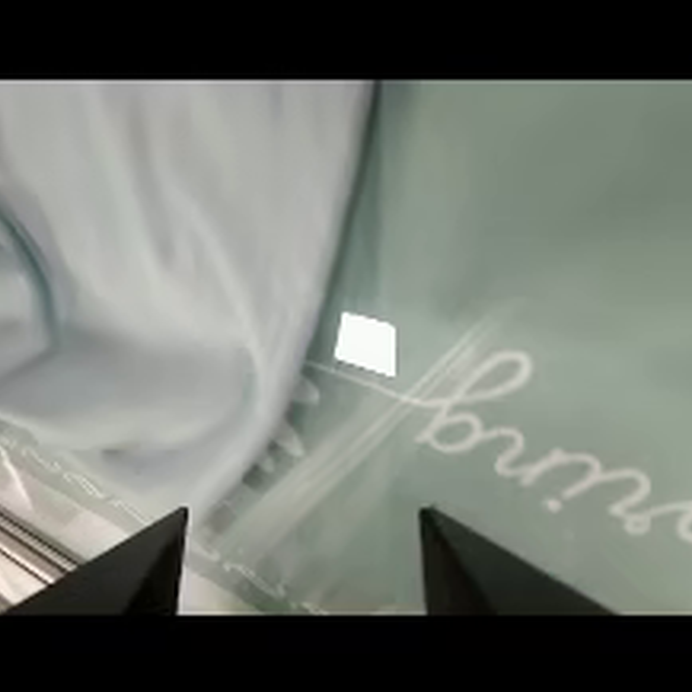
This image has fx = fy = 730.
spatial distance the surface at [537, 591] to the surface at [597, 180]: 8.0 centimetres.
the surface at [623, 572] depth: 19.2 centimetres.
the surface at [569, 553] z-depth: 19.9 centimetres.
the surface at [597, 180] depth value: 14.7 centimetres.
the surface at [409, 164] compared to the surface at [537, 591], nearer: The surface at [537, 591].
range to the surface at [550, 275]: 16.2 centimetres.
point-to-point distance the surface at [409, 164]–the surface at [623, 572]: 11.7 centimetres.
